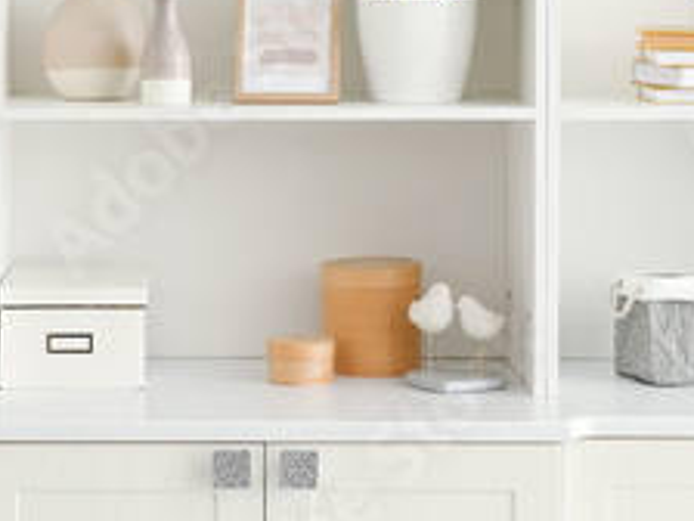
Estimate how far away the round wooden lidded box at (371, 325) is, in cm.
293.4
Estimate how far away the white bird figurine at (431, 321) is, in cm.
283.6
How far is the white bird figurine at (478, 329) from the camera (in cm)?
285.2
